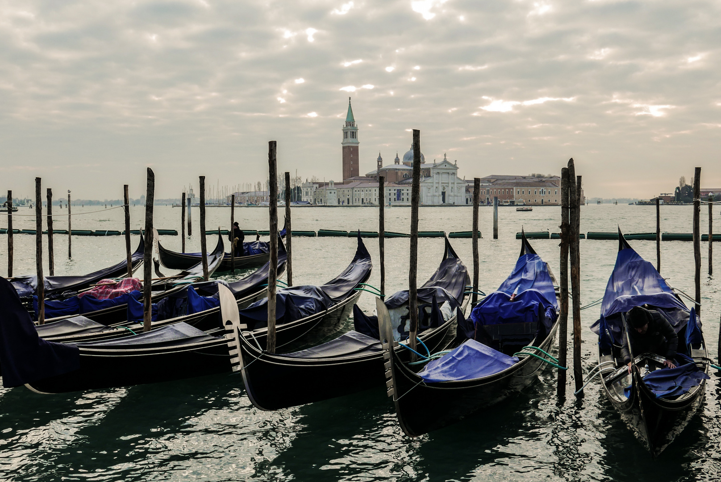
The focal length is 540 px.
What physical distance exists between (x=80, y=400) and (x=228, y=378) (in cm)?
140

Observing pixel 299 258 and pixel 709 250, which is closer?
pixel 709 250

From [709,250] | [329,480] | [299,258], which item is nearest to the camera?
[329,480]

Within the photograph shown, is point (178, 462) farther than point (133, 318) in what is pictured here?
No

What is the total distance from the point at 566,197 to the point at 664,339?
4.95 feet

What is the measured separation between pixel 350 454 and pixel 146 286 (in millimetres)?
3367

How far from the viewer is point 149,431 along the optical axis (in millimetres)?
4473

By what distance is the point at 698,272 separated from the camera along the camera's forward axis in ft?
25.8

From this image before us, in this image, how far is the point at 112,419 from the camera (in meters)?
4.69

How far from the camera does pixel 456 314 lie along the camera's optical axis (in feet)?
20.8

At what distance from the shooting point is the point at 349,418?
4719mm

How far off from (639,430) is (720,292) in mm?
7484

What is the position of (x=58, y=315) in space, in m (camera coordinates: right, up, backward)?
(-3.93, -0.97, -6.96)

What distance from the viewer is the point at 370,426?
4.57m

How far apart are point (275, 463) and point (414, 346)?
1906 mm

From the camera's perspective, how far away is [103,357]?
4699 mm

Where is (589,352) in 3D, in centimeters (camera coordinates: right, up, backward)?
(277, -135, -647)

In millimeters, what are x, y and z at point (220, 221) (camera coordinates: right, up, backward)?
(-14551, 2016, -55625)

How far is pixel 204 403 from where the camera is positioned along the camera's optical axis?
507 centimetres

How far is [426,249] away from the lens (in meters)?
20.7

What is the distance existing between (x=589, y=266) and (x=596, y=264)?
45 centimetres

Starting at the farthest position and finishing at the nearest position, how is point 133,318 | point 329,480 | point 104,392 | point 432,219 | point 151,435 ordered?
point 432,219, point 133,318, point 104,392, point 151,435, point 329,480

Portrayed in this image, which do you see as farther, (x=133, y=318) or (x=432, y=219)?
(x=432, y=219)
